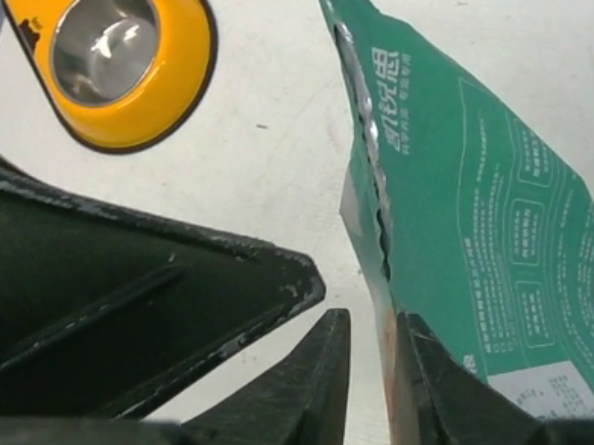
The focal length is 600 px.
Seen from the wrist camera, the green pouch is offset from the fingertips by 33 mm right.
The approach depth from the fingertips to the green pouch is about 56 mm.
